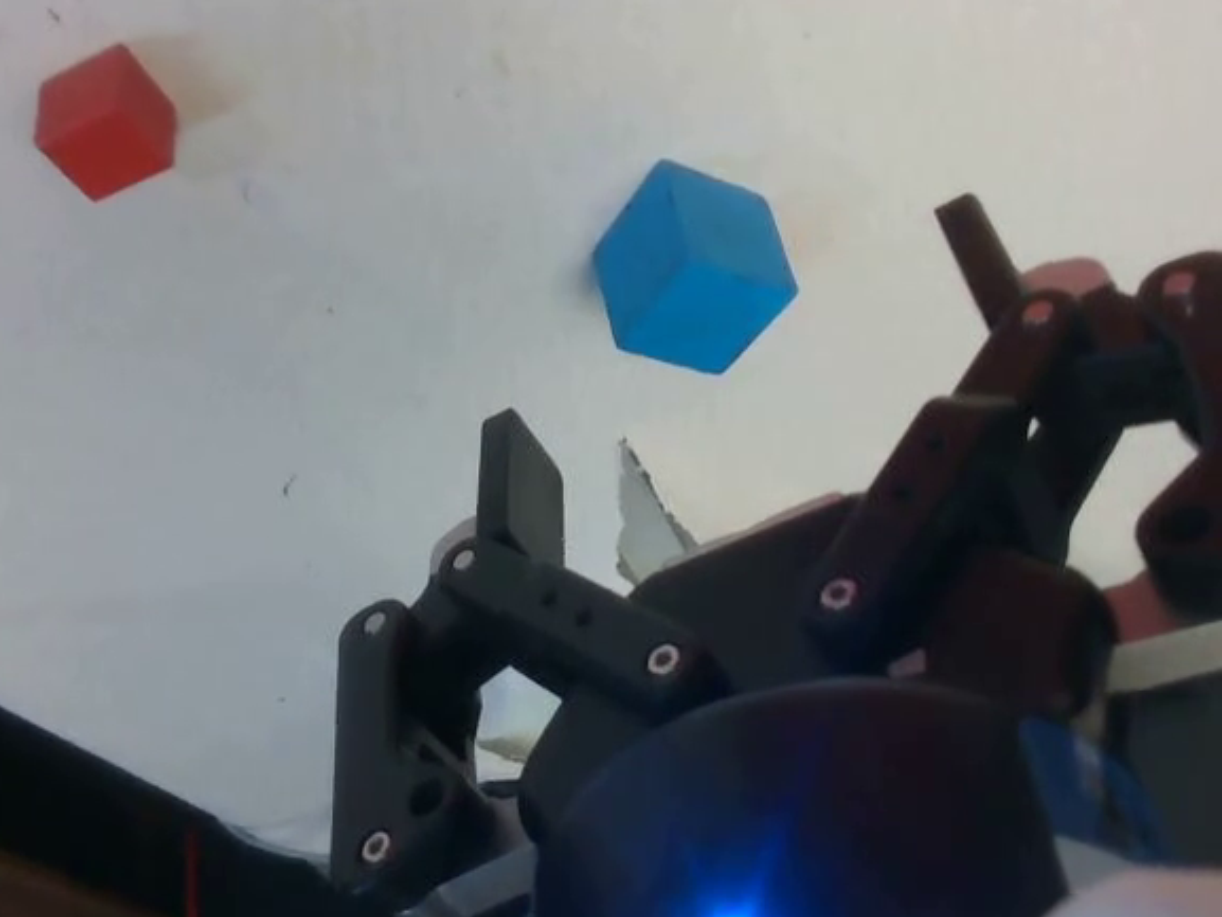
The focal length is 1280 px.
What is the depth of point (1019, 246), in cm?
53.5
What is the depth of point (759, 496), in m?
0.662
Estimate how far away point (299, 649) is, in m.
0.718
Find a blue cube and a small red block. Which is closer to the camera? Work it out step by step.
Blue cube: at (693, 267), depth: about 44.0 cm
Small red block: at (106, 121), depth: about 37.9 cm
Comparison: 37.9 < 44.0
Closer to the camera: small red block
